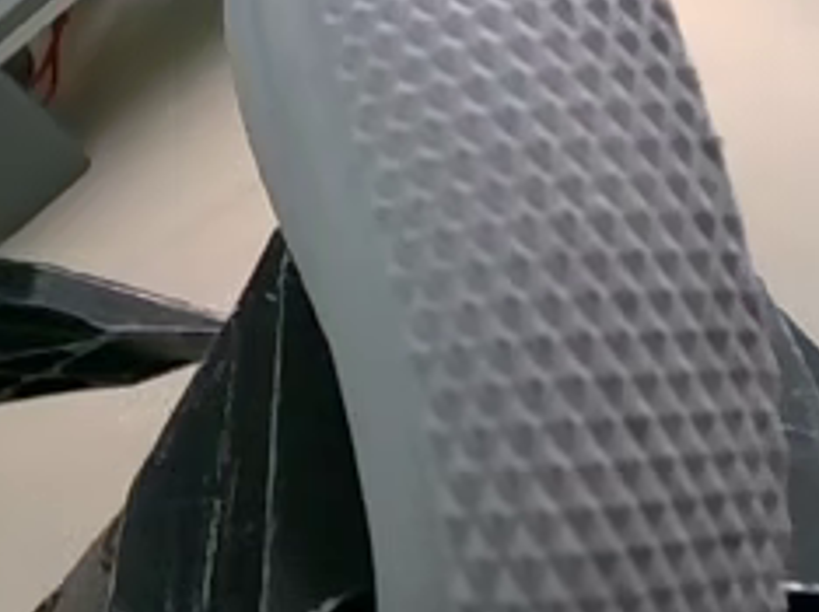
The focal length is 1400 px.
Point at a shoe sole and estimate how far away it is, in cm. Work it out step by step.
Location: (540, 264)
Edge pixels: (324, 331), (743, 230)
Span in the image = sqrt((743 - 324)^2 + (331 - 230)^2) = 431 px
Actual span ≈ 2.1 cm
Depth = focal length * actual span / span in the image = 1400 * 2.1 / 431 = 6.8 cm
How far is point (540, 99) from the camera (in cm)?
6.6
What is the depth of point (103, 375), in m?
0.206
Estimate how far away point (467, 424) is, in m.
0.063
